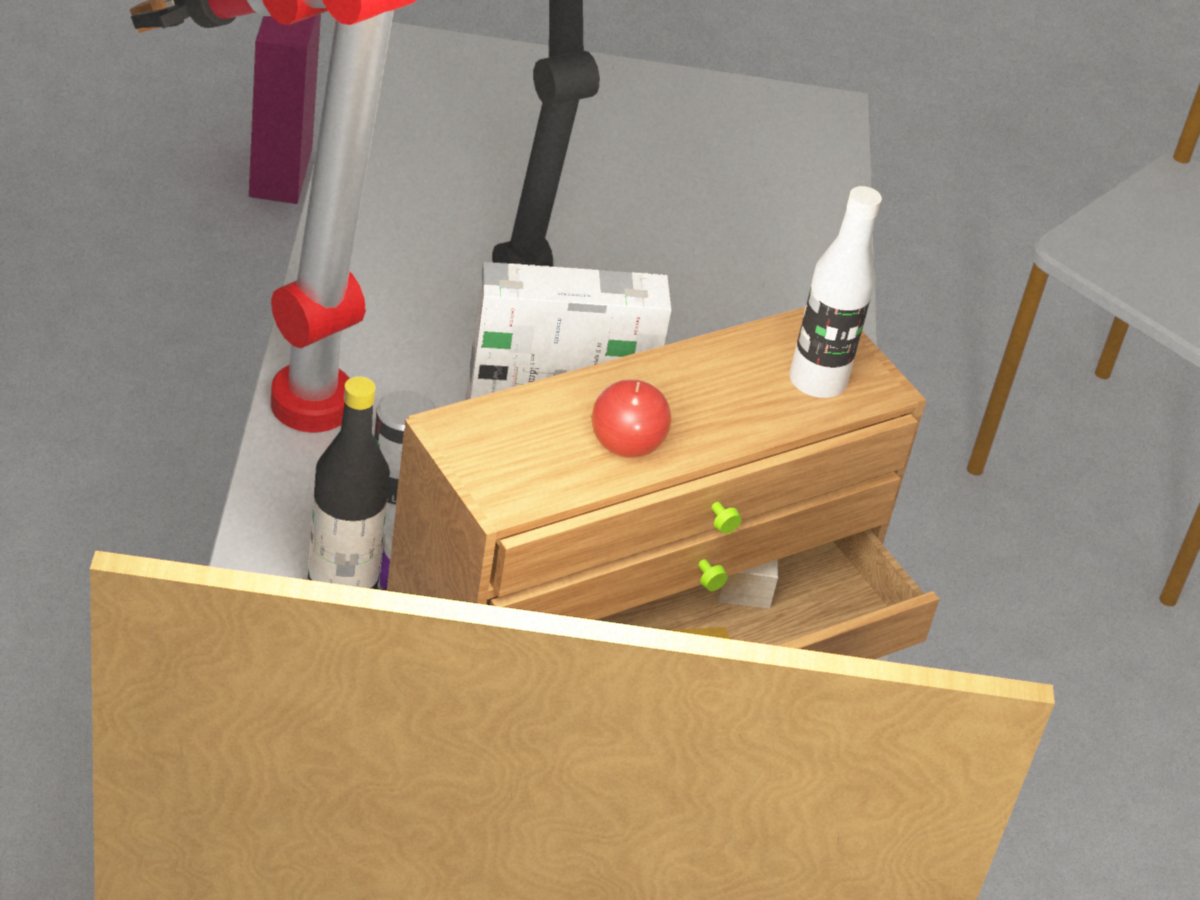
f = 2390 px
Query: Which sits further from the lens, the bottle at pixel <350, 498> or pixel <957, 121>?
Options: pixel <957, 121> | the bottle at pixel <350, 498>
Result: pixel <957, 121>
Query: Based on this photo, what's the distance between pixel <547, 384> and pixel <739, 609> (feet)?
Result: 1 ft.
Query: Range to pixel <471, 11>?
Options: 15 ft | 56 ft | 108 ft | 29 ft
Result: 15 ft
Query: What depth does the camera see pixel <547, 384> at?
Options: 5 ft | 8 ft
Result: 8 ft
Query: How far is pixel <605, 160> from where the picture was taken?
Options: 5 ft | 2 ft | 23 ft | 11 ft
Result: 11 ft
